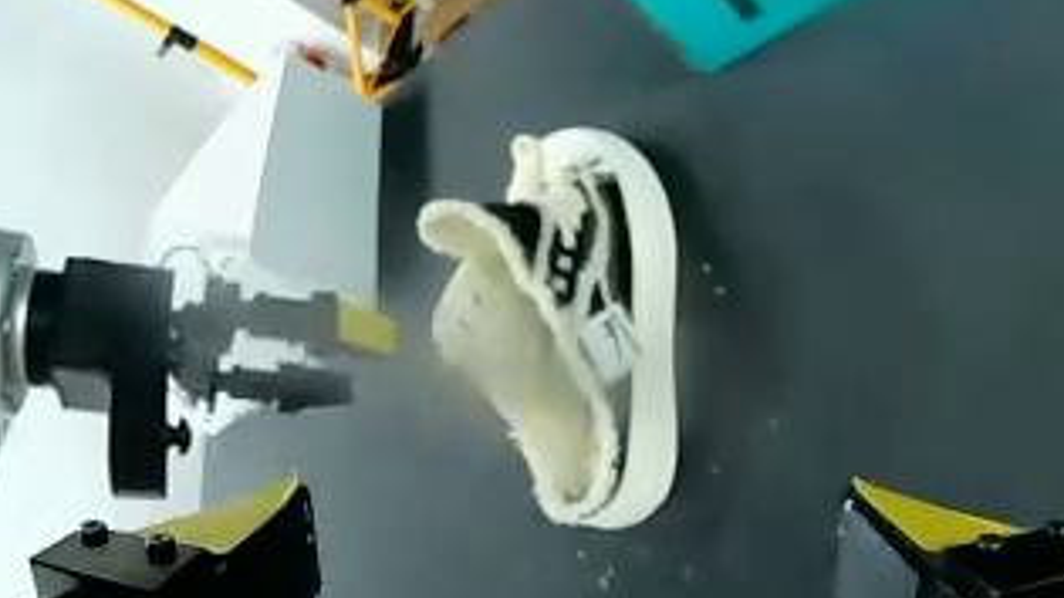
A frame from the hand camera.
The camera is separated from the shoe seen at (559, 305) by 36 centimetres.
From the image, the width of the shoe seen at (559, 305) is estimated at 14 centimetres.
